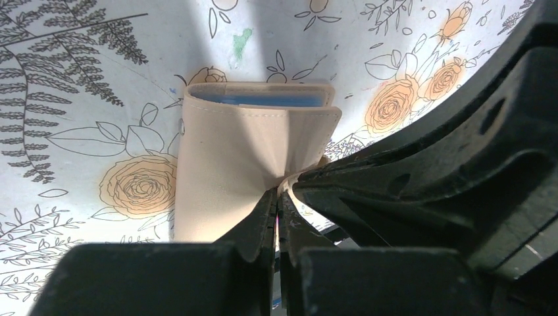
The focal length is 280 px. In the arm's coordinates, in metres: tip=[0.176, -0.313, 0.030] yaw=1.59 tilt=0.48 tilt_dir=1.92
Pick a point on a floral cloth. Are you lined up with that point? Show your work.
Floral cloth: at (103, 58)
Spot straight below the gripper: (261, 172)
Offset right in the image: about -0.055 m
Offset up in the image: about 0.076 m
Image right, in the arm's axes = (cos(yaw), sin(yaw)) = (cos(1.59), sin(1.59)) = (-0.019, 1.000)
Image up, in the arm's axes = (-sin(yaw), cos(yaw)) = (-1.000, -0.019)
Move = offset right * image right + offset up * image up = -0.055 * (-0.019, 1.000) + 0.076 * (-1.000, -0.019) = (-0.075, -0.056) m
New position = tip + move = (0.176, -0.313) + (-0.075, -0.056) = (0.101, -0.369) m
Distance to move = sqrt((-0.075)^2 + (-0.056)^2) = 0.094 m
Lined up (within 0.02 m)? 0.094 >= 0.02, so no
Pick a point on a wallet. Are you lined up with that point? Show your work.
Wallet: at (260, 126)
Spot straight below the gripper: (261, 172)
Offset right in the image: about -0.005 m
Offset up in the image: about 0.043 m
Image right, in the arm's axes = (cos(yaw), sin(yaw)) = (cos(1.59), sin(1.59)) = (-0.019, 1.000)
Image up, in the arm's axes = (-sin(yaw), cos(yaw)) = (-1.000, -0.019)
Move = offset right * image right + offset up * image up = -0.005 * (-0.019, 1.000) + 0.043 * (-1.000, -0.019) = (-0.043, -0.006) m
New position = tip + move = (0.176, -0.313) + (-0.043, -0.006) = (0.133, -0.319) m
Distance to move = sqrt((-0.043)^2 + (-0.006)^2) = 0.043 m
Lined up (within 0.02 m)? 0.043 >= 0.02, so no
